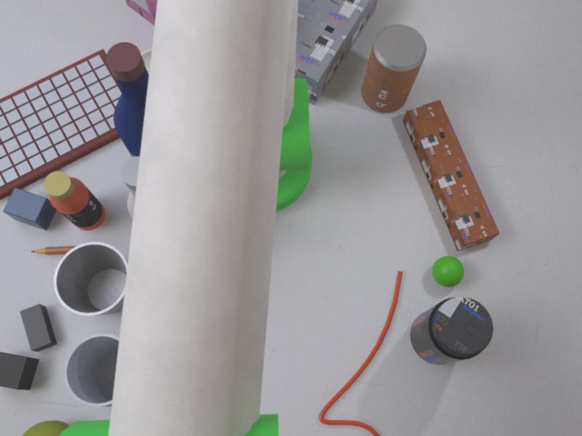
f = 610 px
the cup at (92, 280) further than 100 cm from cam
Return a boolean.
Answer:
false
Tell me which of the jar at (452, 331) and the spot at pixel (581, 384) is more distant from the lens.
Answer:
the spot at pixel (581, 384)
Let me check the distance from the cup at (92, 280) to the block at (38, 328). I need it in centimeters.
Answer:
~8.5 cm
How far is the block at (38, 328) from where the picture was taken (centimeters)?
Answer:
~74.0 cm
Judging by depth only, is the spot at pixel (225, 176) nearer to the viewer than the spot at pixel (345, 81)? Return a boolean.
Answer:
true
